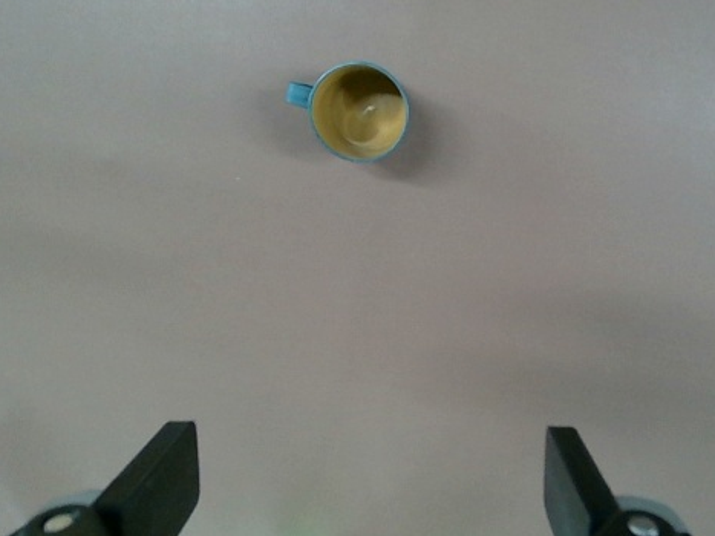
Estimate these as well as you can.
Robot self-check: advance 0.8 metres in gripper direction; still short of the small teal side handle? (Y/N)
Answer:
N
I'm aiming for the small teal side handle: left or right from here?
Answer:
left
